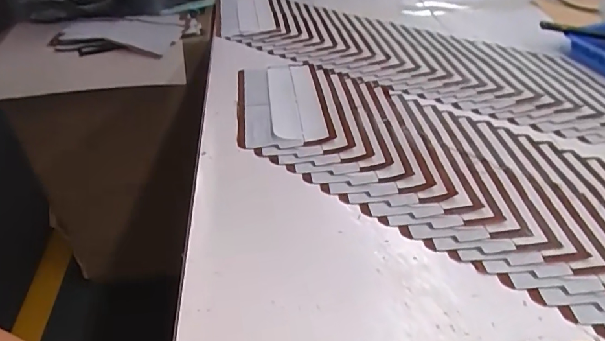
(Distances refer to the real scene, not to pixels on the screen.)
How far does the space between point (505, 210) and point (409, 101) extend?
255 millimetres

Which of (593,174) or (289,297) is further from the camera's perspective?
(593,174)

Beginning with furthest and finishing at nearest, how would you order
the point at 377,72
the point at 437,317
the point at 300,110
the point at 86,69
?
the point at 86,69
the point at 377,72
the point at 300,110
the point at 437,317

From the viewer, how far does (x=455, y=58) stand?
75.0 centimetres

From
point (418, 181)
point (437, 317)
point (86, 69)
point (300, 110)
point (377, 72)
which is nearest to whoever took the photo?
point (437, 317)

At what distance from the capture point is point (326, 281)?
0.418 m

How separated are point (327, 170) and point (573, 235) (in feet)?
0.850

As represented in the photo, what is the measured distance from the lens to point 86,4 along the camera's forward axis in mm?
1017

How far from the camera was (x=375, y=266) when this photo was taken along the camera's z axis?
0.422 m

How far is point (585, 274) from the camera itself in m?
0.402

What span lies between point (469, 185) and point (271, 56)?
1.492 ft

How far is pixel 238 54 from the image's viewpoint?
0.809 metres

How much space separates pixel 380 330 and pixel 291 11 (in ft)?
2.367

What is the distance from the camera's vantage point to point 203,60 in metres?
0.964

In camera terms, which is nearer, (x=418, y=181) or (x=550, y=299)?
(x=550, y=299)

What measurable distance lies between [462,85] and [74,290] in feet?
4.710

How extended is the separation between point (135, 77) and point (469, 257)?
0.721 meters

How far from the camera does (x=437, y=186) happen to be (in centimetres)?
48.8

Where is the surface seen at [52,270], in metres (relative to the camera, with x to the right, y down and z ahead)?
(-0.718, 0.285, 1.291)

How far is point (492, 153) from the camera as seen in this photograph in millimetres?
539

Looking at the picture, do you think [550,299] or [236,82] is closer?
[550,299]

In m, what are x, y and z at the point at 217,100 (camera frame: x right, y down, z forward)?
(-0.132, -0.109, 0.702)

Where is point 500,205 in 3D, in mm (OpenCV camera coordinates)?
(205, 37, 466)
